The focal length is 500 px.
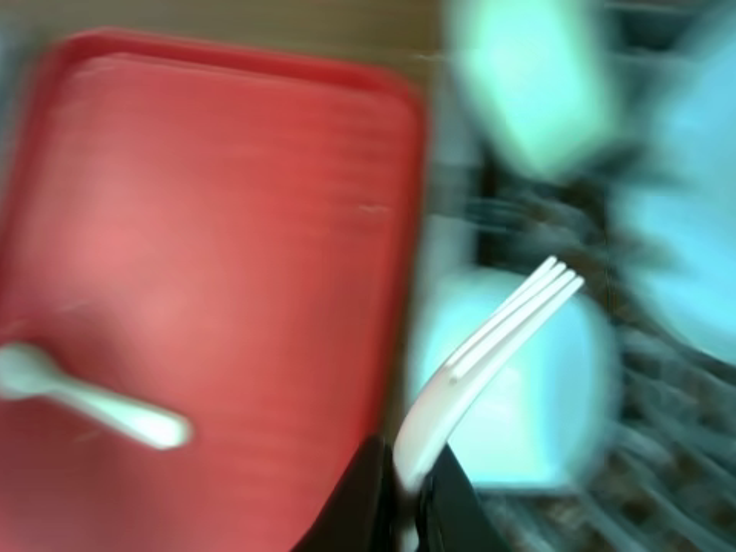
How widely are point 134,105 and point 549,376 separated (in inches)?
14.31

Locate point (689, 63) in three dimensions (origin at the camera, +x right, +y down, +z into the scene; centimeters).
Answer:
(20.7, -13.7, 30.4)

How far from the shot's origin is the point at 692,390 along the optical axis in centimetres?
30.5

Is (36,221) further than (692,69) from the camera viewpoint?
Yes

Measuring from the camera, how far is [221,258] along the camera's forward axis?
0.37 meters

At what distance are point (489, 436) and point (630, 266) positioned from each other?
0.15 metres

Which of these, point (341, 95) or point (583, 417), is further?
point (341, 95)

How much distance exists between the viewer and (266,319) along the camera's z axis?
35.6cm

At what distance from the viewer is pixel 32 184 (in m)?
0.39

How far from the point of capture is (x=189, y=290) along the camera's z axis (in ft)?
1.20

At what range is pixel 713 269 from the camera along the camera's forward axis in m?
0.30

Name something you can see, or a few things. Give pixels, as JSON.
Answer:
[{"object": "white fork", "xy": [488, 351]}]

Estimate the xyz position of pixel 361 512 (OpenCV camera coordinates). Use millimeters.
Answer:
(-1, 30, 64)

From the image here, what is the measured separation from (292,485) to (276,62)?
0.31 metres

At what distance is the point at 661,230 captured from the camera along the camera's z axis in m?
0.31

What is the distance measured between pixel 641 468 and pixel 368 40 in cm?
35.7

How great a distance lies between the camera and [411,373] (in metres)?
0.34
